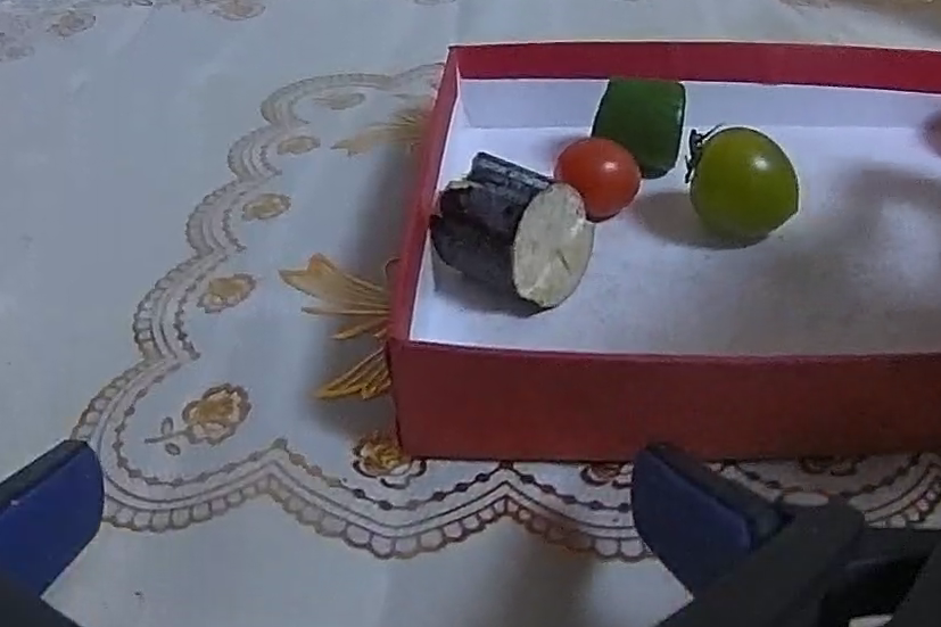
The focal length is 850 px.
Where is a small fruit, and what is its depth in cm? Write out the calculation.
Pixel: (591, 163)
Edge pixels: (573, 142), (627, 205)
Apparent size = sqrt((627 - 573)^2 + (205 - 142)^2) = 83 px
True size ≈ 2.6 cm
Distance from the camera = focal length * true size / apparent size = 850 * 2.6 / 83 = 26.6 cm
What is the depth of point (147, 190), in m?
0.325
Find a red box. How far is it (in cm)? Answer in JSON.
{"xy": [881, 297], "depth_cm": 21.8}
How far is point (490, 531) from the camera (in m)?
0.170
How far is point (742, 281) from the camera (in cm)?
23.2
